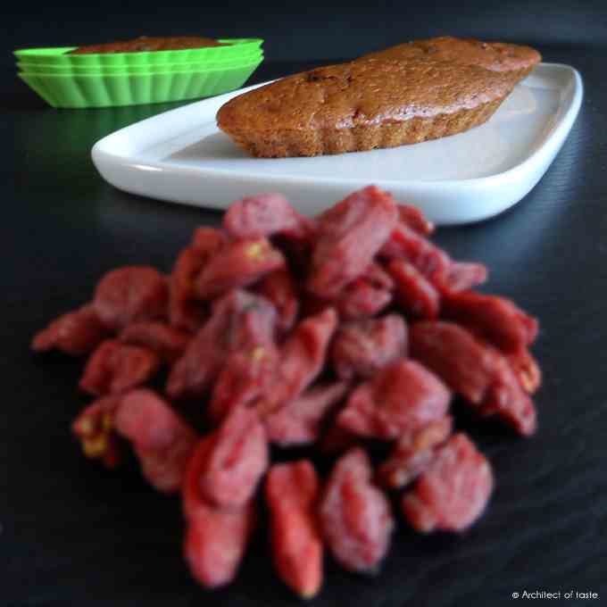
how long is the baked cake at column 364, row 106
Tell me briefly. -> Looks like 9.7 centimetres.
How much length does the green silicone baking cup at column 140, row 58 have? Tell me briefly. -> around 9.6 centimetres
wondering how long the stacked silicone molds is
Tell me briefly. -> 9.8 centimetres or so.
Let me know the depth of the stacked silicone molds. Tell me briefly. -> Approximately 42.7 centimetres.
